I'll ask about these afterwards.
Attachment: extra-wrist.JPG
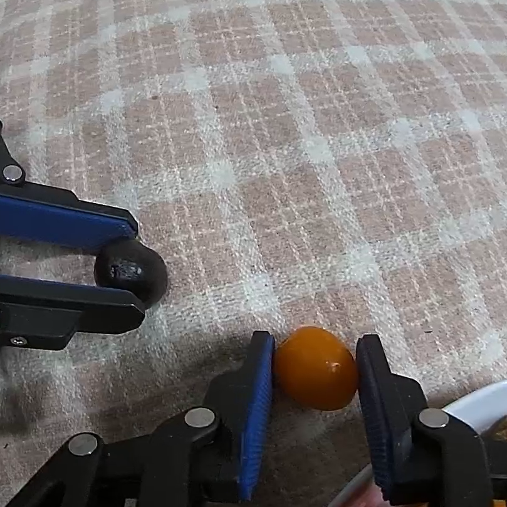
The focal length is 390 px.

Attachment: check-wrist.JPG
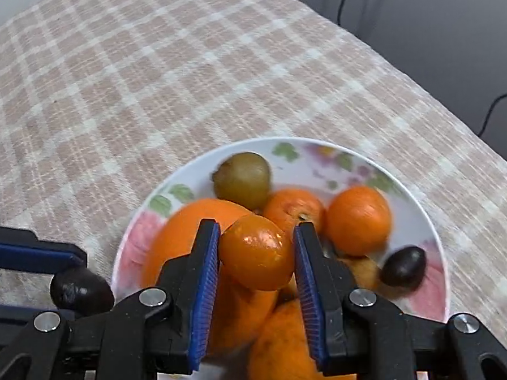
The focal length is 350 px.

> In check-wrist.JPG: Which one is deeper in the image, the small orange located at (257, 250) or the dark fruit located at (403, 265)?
The dark fruit
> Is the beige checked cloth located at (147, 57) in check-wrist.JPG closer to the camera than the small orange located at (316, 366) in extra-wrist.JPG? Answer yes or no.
No
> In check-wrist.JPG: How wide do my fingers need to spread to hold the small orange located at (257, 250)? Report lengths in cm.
2.7 cm
